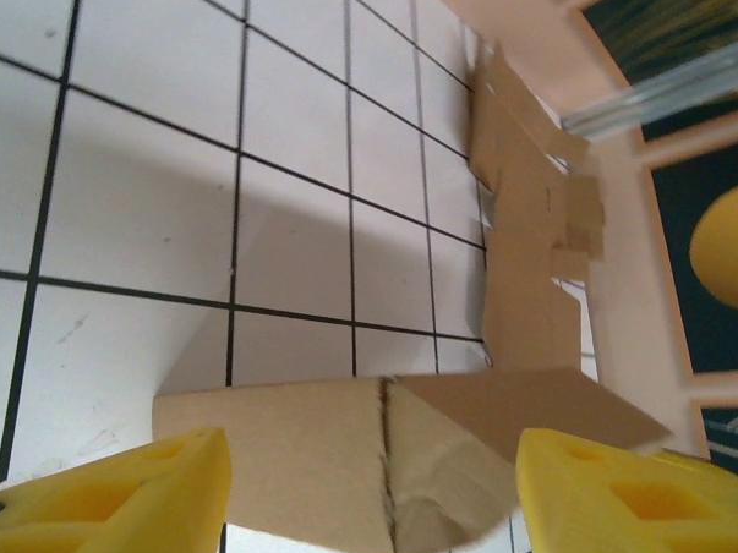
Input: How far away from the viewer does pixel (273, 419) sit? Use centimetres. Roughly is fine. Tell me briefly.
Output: The camera is separated from pixel (273, 419) by 17 cm.
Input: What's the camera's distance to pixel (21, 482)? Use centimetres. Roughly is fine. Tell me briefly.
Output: Pixel (21, 482) sits 19 cm from the camera.
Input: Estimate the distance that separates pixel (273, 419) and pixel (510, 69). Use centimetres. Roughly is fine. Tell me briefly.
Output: Straight-line distance, pixel (273, 419) to pixel (510, 69): 60 cm.
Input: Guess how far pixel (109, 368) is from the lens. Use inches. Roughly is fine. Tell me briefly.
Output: Relative to the camera, pixel (109, 368) sits at a depth of 9 in.
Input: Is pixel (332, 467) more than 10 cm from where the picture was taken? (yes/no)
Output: Yes.
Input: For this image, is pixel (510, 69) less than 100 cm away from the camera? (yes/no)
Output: Yes.
